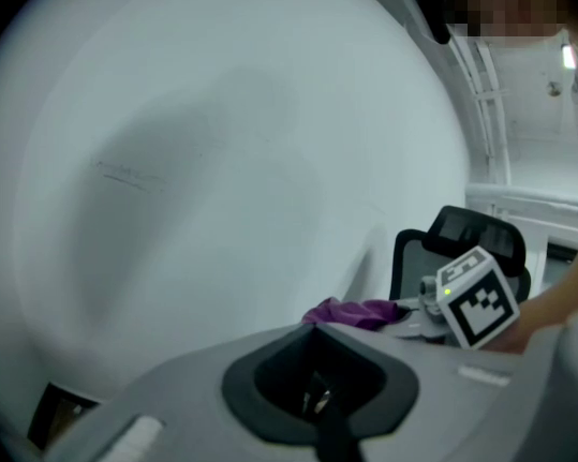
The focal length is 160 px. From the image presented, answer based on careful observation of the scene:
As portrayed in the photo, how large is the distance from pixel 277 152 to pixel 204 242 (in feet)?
1.08

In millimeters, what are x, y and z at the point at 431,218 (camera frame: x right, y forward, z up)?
(1131, 1013, 130)

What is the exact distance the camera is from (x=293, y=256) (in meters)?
0.52

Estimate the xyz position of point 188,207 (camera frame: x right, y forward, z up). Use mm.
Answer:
(-252, 375, 62)

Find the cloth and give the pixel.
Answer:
[354,314]

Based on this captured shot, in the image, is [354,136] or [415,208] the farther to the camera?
[415,208]

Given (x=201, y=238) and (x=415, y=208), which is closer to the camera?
(x=201, y=238)

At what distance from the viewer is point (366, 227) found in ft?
2.18

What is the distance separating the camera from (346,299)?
2.132 ft

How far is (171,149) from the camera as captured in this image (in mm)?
338

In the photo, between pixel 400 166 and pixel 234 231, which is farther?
pixel 400 166

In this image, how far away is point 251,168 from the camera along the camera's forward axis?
0.44 meters

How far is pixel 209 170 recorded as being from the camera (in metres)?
0.39

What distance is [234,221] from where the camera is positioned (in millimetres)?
431

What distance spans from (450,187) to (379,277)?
1481mm

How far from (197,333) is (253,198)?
433 mm

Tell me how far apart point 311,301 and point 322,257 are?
17.3 centimetres

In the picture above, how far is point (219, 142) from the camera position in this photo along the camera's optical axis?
391 mm
